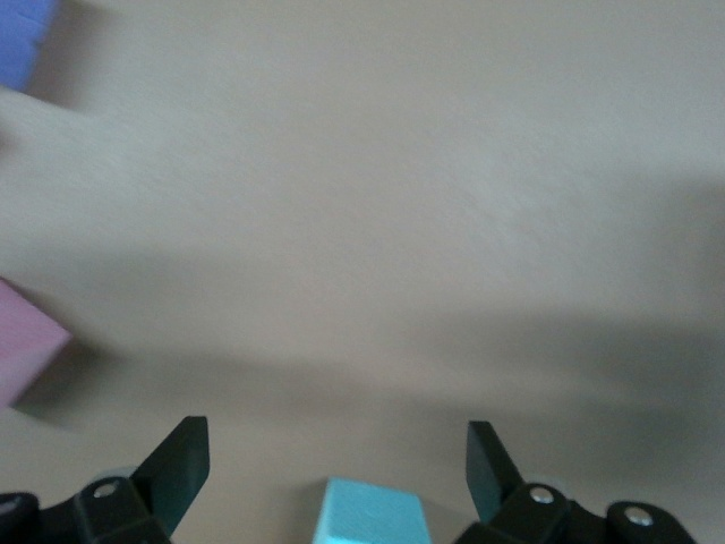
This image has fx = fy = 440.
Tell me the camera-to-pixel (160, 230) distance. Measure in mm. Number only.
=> 261
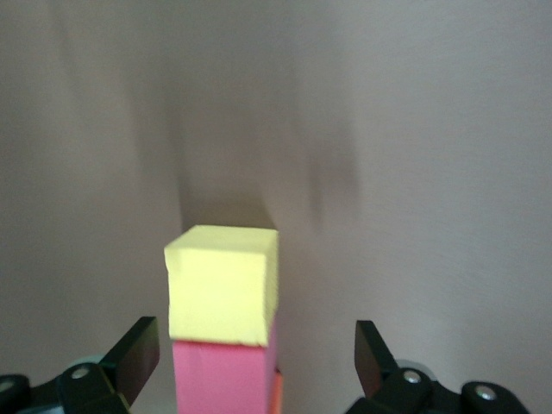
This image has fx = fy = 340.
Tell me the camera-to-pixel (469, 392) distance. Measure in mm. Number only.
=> 96
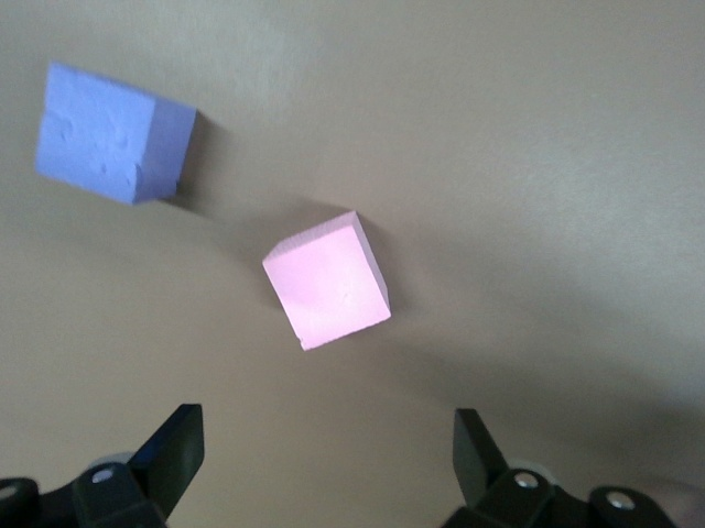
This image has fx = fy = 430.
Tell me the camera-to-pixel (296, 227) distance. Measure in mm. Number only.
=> 310
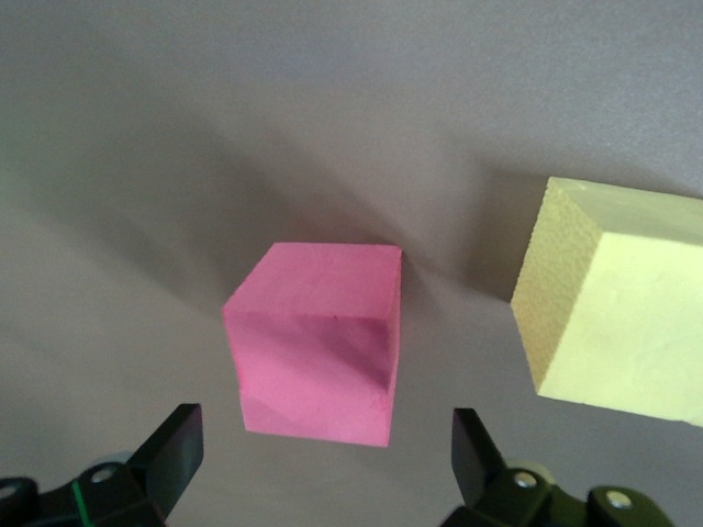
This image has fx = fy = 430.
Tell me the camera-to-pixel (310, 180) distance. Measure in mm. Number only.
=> 183
